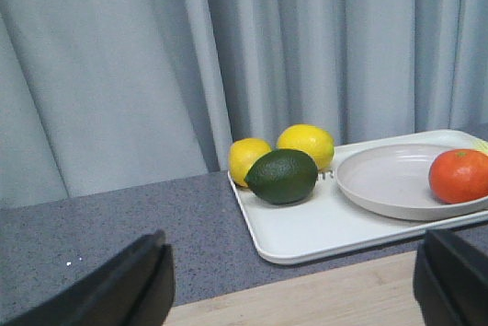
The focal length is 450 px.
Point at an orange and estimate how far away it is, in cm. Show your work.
Position in the image: (463, 174)
Edges: (462, 149), (462, 202)
Apparent span = 202 − 149 = 53 px
Real span ≈ 6.0 cm
Depth = focal length × real span ÷ apparent span = 450 × 6.0 ÷ 53 = 50.9 cm
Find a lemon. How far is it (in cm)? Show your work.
Position in the image: (308, 138)
Edges: (284, 130), (332, 155)
Apparent span = √((332 − 284)² + (155 − 130)²) = 54 px
Real span ≈ 7.6 cm
Depth = focal length × real span ÷ apparent span = 450 × 7.6 ÷ 54 = 63.3 cm
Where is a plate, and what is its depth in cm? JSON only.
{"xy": [383, 179], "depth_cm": 59.6}
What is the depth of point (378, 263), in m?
0.395
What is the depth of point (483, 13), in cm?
74.1
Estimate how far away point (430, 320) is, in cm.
10.5
